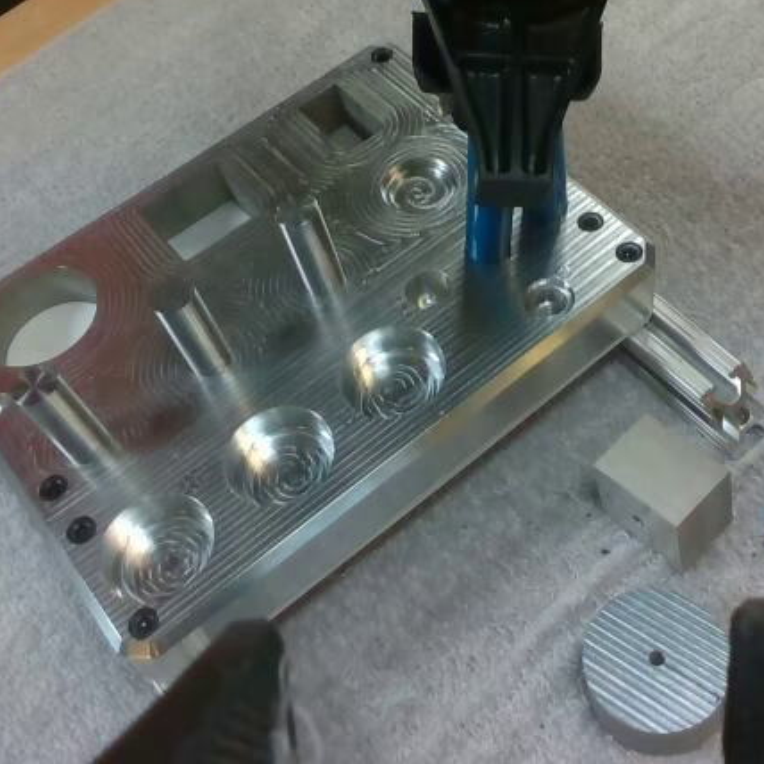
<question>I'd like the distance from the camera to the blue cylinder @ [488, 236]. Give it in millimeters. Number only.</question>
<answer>416</answer>
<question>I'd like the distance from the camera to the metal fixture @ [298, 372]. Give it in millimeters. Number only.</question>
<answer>413</answer>
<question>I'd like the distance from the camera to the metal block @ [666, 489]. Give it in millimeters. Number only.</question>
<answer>386</answer>
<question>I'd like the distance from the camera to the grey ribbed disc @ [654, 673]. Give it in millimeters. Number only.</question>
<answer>363</answer>
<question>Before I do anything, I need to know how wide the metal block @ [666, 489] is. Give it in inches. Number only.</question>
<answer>1.3</answer>
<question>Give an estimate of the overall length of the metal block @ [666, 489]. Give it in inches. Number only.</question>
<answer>2.1</answer>
